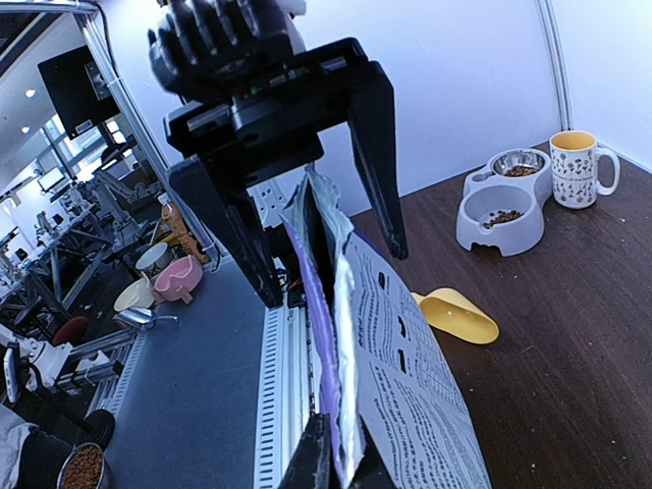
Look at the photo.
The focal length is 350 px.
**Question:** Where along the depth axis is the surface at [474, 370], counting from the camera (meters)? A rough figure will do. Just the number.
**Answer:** 0.38

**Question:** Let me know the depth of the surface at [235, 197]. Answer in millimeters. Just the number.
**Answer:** 174

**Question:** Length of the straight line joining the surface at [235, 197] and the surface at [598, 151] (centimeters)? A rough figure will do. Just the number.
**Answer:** 58

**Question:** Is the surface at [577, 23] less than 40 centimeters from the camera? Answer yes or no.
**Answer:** no

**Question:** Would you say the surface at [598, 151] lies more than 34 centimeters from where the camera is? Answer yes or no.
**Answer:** yes

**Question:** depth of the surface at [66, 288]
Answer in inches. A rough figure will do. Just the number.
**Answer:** 115

